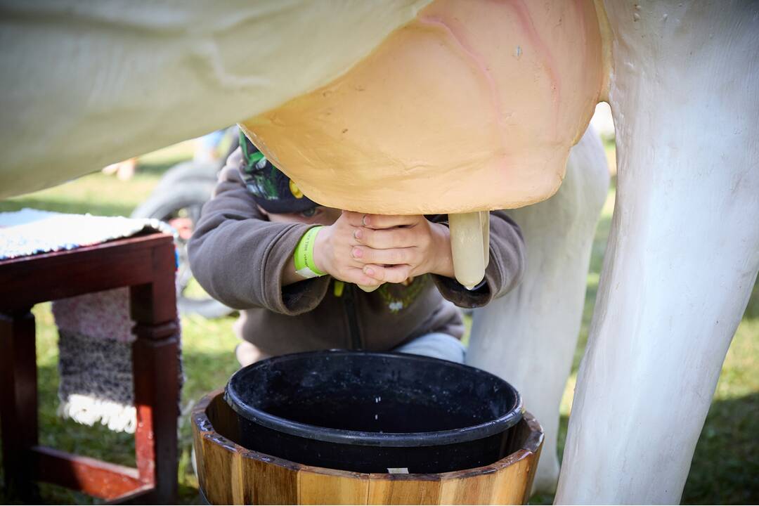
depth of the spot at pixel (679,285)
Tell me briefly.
It's roughly 1.12 m from the lens.

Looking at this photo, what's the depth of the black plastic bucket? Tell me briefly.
The black plastic bucket sits about 1.45 m away.

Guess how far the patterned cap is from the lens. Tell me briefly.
It's 1.56 m away.

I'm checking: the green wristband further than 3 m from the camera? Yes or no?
No.

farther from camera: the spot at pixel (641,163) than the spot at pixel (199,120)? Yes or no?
Yes.

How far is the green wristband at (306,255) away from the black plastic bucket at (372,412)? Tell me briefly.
0.21 m or so.

